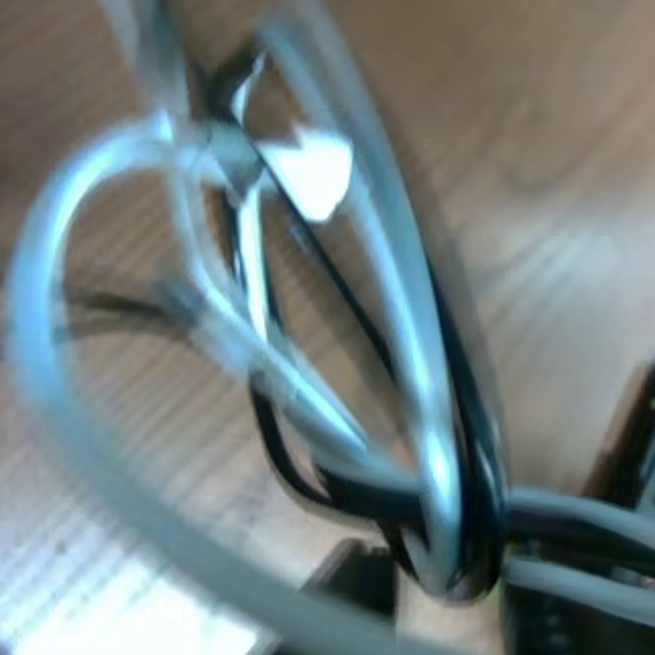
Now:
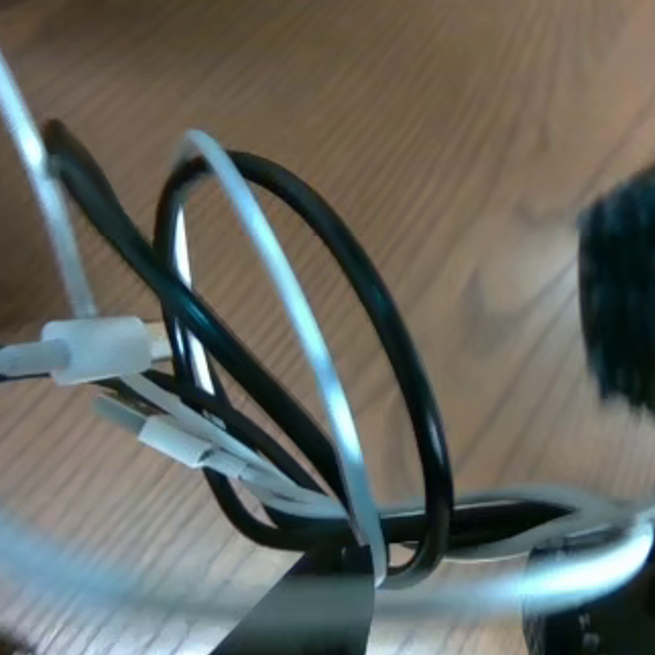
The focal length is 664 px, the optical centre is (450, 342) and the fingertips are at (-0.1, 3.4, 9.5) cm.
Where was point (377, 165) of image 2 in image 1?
[384, 105]
